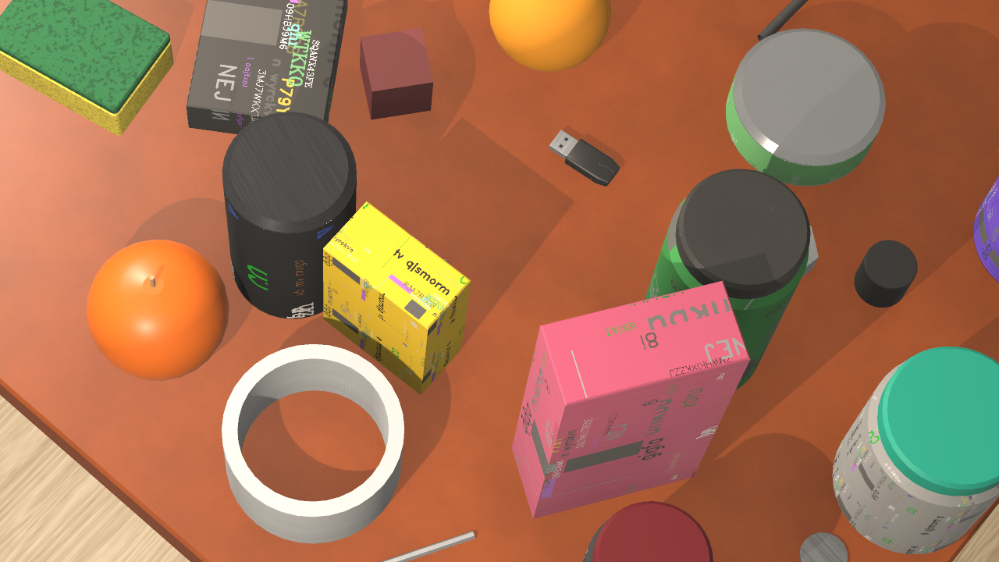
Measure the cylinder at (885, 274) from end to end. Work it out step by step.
Real size: about 3.7 cm
Opposite edges: (869, 304), (902, 244)
Size in the image = sqrt((902 - 869)^2 + (304 - 244)^2) = 68 px
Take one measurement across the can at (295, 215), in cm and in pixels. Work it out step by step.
Real size: about 6.2 cm
Opposite edges: (226, 215), (353, 215)
Size in the image = 353 - 226 = 127 px
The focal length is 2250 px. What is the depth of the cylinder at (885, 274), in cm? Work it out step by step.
Distance = focal length * real size / size in the image = 2250 * 3.7 / 68 = 122.4 cm
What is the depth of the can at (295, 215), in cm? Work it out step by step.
Distance = focal length * real size / size in the image = 2250 * 6.2 / 127 = 109.8 cm
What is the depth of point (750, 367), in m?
1.177
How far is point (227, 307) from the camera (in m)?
1.167
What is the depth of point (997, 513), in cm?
213.4
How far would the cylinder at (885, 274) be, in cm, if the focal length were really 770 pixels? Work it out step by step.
Distance = focal length * real size / size in the image = 770 * 3.7 / 68 = 41.9 cm
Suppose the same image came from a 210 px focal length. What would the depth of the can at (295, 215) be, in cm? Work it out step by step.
Distance = focal length * real size / size in the image = 210 * 6.2 / 127 = 10.3 cm
